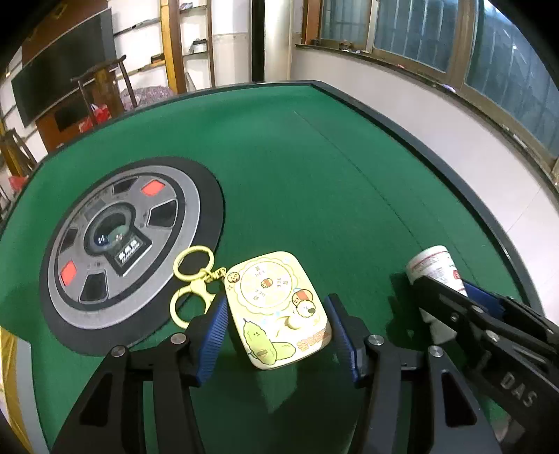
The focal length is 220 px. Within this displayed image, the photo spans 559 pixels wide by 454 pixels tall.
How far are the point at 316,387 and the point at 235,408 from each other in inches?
1.81

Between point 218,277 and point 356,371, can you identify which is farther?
point 218,277

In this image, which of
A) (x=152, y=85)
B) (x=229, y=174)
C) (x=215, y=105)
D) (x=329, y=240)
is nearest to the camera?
(x=329, y=240)

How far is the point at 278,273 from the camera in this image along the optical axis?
0.113 meters

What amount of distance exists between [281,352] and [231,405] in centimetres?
4.7

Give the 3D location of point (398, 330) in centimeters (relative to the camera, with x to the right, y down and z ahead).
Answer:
(8.0, 5.8, 11.5)

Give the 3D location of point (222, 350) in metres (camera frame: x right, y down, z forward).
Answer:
(-0.031, 0.062, 0.108)

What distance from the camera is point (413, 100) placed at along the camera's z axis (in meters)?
0.706

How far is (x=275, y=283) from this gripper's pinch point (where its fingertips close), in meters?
0.025

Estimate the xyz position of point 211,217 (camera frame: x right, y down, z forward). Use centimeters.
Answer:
(-5.2, -1.9, 16.7)

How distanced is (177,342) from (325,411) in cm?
8.6

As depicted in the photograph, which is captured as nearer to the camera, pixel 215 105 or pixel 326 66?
pixel 215 105

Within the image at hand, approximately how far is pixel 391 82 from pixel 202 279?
1.242 meters

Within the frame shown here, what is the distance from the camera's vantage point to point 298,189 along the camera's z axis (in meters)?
0.191

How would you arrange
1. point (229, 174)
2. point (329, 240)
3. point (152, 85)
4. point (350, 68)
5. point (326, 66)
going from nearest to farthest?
point (329, 240)
point (229, 174)
point (350, 68)
point (326, 66)
point (152, 85)

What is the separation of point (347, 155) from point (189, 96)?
40.8 centimetres

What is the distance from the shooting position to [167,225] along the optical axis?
0.160m

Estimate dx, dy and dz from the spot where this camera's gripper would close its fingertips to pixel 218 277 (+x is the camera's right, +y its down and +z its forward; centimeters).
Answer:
(-3.7, -1.1, 0.2)

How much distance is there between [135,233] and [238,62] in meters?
2.070

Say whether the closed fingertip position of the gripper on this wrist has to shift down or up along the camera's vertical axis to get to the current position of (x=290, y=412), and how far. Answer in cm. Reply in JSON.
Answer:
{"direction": "down", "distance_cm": 5.7}

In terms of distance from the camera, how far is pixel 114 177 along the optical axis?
20.5cm

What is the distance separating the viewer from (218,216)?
168 mm

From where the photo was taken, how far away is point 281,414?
8.7 cm

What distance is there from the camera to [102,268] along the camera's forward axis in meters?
0.133

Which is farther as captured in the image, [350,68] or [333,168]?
[350,68]

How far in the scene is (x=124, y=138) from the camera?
27.7 cm

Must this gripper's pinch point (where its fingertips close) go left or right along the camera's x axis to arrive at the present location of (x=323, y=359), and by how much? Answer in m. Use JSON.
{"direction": "right", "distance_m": 0.027}
